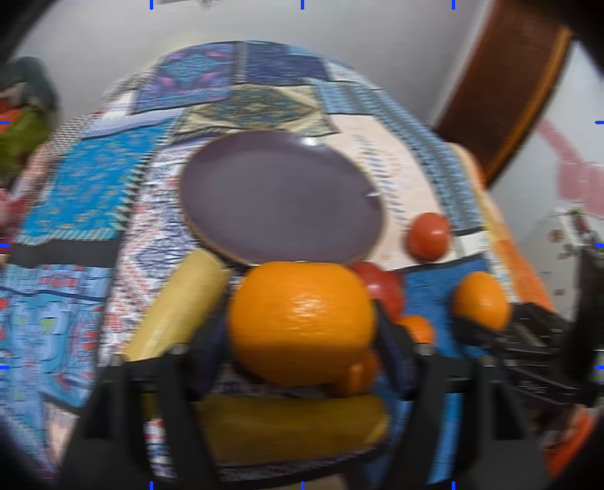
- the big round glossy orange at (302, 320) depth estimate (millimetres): 83
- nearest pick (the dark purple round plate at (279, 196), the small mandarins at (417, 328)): small mandarins
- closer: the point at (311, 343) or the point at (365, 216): point at (311, 343)
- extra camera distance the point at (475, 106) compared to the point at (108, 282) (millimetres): 1169
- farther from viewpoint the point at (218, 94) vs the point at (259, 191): point at (218, 94)
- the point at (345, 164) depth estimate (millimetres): 257
